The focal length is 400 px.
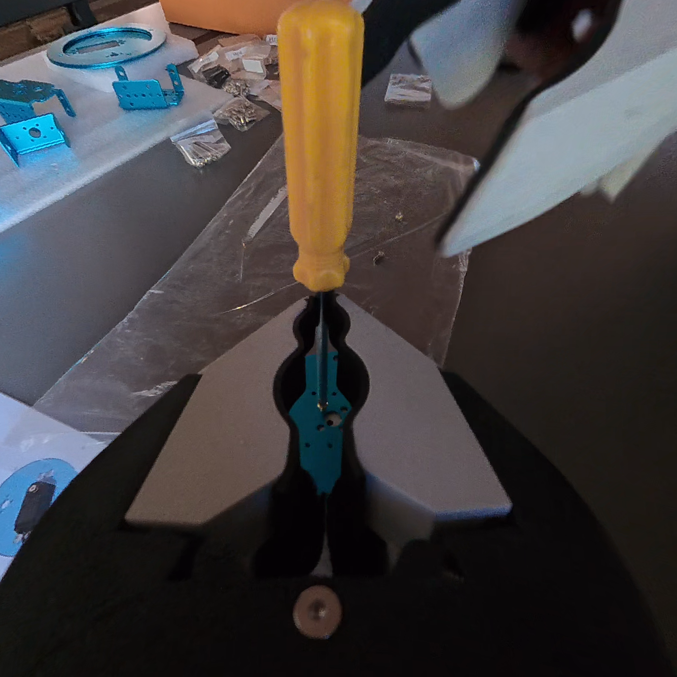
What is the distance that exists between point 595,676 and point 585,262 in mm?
243

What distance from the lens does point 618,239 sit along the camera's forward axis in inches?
9.91

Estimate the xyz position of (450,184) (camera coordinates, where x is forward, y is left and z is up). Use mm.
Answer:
(287, -79, 111)

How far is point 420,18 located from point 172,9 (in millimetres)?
555

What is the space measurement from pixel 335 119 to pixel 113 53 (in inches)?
18.00

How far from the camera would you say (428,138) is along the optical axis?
12.68 inches

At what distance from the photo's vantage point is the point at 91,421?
0.628 ft

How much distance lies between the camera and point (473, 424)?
0.273 ft

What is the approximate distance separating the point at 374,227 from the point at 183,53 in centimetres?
33.6

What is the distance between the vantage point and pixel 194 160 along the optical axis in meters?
0.311

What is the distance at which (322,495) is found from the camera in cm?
16.9

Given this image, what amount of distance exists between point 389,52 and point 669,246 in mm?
238

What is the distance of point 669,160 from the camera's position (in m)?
0.296

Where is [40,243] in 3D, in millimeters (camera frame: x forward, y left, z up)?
(267, 206, 66)

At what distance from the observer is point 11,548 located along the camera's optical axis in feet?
0.525

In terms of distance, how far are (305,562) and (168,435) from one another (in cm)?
10.5

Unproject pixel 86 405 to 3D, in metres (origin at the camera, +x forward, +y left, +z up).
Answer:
(0.197, 0.128, -0.033)

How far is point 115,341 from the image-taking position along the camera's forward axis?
21.8cm
